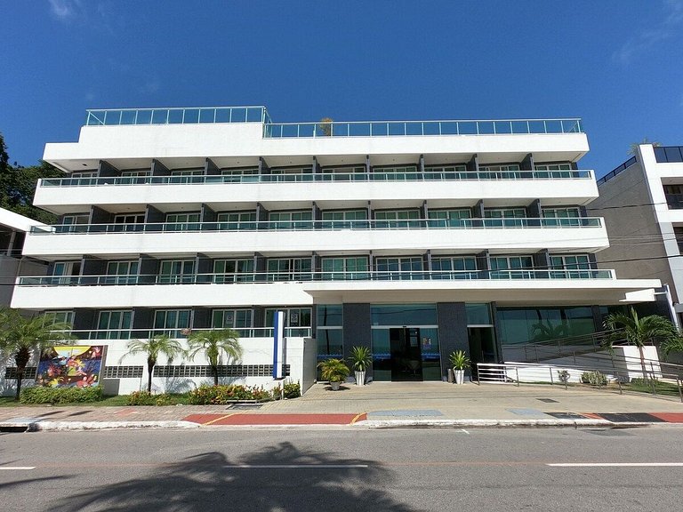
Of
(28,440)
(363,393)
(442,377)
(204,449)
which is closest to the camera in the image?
(204,449)

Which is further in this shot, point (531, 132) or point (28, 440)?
point (531, 132)

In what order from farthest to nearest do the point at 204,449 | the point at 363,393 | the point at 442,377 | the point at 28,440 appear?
the point at 442,377
the point at 363,393
the point at 28,440
the point at 204,449

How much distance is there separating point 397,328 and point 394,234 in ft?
19.1

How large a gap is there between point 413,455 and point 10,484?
24.4ft

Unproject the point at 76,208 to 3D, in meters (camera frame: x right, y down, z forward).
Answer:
(-18.09, -3.25, 25.67)

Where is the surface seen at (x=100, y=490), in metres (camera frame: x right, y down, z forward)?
(-3.88, 3.78, 6.06)

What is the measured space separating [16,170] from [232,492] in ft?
171

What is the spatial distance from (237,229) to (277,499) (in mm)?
20231

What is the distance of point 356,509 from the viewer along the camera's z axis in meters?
5.12

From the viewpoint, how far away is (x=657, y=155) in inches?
1086

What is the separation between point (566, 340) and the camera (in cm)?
2381

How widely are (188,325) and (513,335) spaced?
2055cm

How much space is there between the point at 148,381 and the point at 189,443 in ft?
36.1

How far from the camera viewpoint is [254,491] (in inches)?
232

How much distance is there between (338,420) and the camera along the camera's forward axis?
481 inches

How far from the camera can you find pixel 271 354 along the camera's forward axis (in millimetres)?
19531

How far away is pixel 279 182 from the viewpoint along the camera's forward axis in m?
24.7

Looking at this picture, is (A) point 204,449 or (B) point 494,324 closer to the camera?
(A) point 204,449

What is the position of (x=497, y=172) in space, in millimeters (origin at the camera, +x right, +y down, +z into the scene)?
(10314, -5553, 24812)

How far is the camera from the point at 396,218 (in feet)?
85.6

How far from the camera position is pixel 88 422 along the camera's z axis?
1258 cm

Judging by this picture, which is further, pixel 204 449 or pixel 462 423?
pixel 462 423
